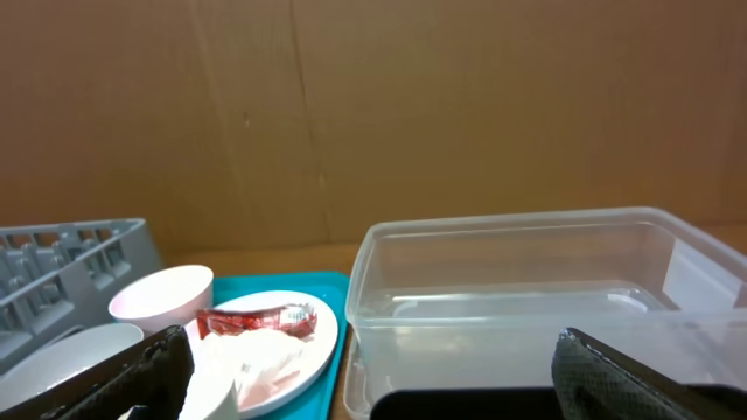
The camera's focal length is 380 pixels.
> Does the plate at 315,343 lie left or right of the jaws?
left
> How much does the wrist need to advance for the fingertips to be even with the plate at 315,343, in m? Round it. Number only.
0.24
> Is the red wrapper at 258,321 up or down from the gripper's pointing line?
down
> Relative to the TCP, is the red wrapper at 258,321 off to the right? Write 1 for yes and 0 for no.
0
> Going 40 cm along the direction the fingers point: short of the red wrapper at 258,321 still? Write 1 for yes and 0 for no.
0
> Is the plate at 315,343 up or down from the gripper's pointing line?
down
